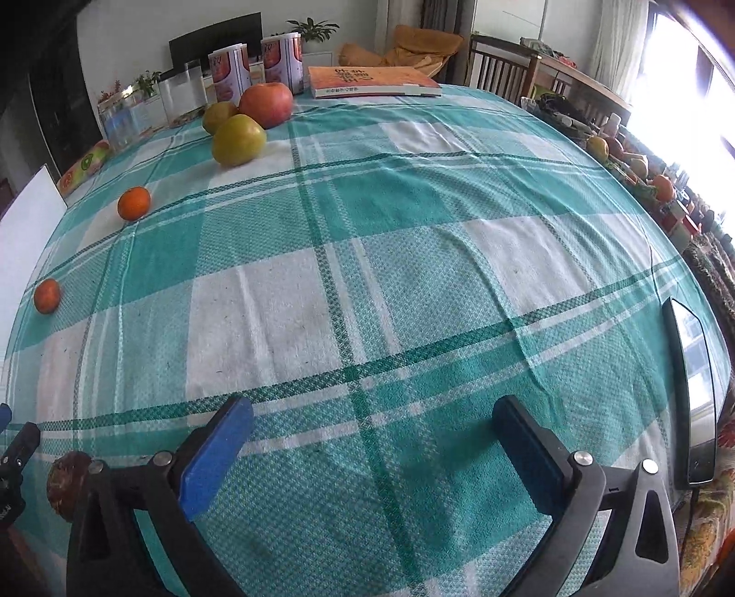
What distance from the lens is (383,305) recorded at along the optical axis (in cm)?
13.6

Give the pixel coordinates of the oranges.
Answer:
(46, 295)

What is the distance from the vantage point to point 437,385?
0.378 ft

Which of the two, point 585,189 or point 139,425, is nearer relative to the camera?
point 139,425

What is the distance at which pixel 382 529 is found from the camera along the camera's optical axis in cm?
8.4

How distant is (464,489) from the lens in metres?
0.091

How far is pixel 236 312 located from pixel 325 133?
0.216 m

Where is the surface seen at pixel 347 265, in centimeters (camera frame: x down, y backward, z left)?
(-2.7, -14.8, 1.3)

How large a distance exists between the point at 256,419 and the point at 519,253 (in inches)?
6.78

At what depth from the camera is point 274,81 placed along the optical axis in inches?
12.22

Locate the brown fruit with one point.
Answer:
[69,477]

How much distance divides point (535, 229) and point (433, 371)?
0.138 metres

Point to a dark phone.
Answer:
(691, 394)

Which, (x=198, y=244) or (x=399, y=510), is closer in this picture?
(x=399, y=510)

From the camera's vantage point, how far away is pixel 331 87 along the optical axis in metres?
0.304

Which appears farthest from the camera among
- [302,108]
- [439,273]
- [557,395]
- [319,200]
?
[302,108]

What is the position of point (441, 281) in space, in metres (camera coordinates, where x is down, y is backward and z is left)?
(-0.018, -0.144, -0.036)

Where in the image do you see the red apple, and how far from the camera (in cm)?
(266, 104), 22.9 cm

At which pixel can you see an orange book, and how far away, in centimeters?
(371,80), 32.5 centimeters

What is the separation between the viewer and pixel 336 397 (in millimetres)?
112

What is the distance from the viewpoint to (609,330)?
0.428 feet

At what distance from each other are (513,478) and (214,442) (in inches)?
4.48
